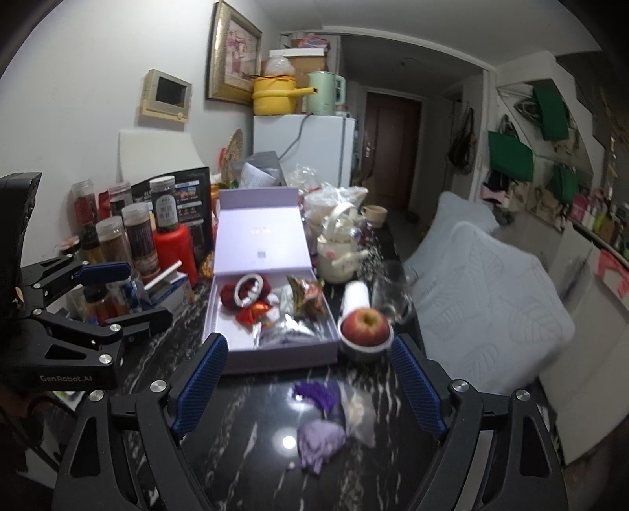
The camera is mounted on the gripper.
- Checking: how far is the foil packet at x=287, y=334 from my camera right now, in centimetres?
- Approx. 39 cm
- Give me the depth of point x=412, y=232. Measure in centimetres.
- Approx. 304 cm
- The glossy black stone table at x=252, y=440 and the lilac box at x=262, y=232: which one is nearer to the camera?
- The glossy black stone table
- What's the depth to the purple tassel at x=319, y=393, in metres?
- Approx. 0.34 m
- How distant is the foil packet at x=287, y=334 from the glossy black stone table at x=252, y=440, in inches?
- Approx. 7 in
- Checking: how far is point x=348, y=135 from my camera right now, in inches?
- Approx. 41 in
